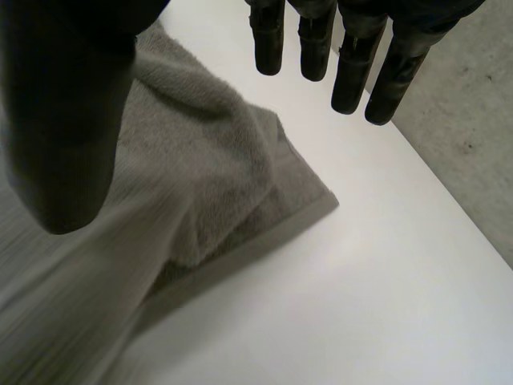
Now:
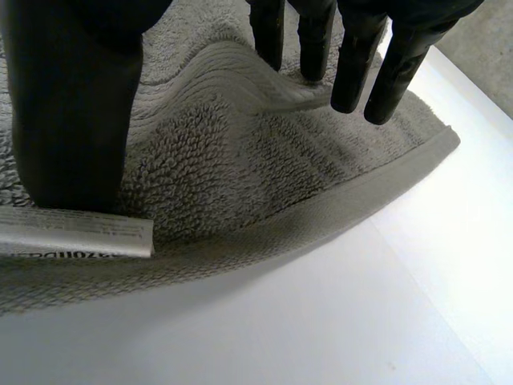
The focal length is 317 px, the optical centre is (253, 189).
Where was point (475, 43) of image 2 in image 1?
[405, 101]
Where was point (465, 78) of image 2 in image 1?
[395, 130]
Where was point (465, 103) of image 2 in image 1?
[383, 157]
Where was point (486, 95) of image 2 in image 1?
[412, 147]
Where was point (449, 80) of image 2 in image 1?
[376, 134]
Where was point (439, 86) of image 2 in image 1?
[361, 141]
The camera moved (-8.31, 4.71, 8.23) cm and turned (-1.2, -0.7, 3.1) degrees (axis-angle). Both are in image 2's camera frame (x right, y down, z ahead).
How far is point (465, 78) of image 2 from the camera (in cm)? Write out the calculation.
Match in image 1: (395, 130)
Lens distortion: small
Corrected for the turn = (395, 130) rotated by (1.2, 0.7, -3.1) degrees = (397, 115)
Parallax in x = 397 - 465 = -68 px
Pixels from centre = 397 - 253 = 144 px
Depth = (focal length × move right - pixels from centre × move ahead) / parallax = (317 × (-8.31) - 144 × 8.23) / (-68) = (-2634.27 - 1185.12) / (-68) = -3819.39 / (-68) = 56.2 cm
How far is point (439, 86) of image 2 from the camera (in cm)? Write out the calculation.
Match in image 1: (361, 141)
Lens distortion: small
Corrected for the turn = (361, 141) rotated by (1.2, 0.7, -3.1) degrees = (363, 128)
Parallax in x = 363 - 439 = -76 px
Pixels from centre = 363 - 253 = 110 px
Depth = (focal length × move right - pixels from centre × move ahead) / parallax = (317 × (-8.31) - 110 × 8.23) / (-76) = (-2634.27 - 905.3) / (-76) = -3539.57 / (-76) = 46.6 cm
